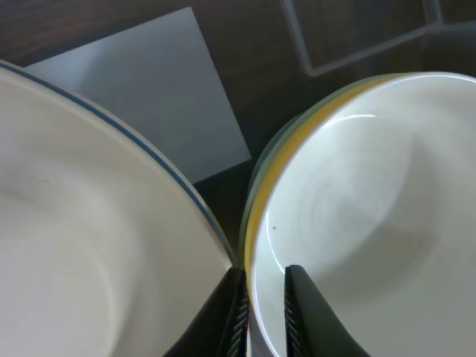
- I need the approach-axis distance from the fingertips to the round white bowl near (402, 200).
- 69 millimetres
- In this picture, the round white bowl near (402, 200) is left of the gripper or right?
- right
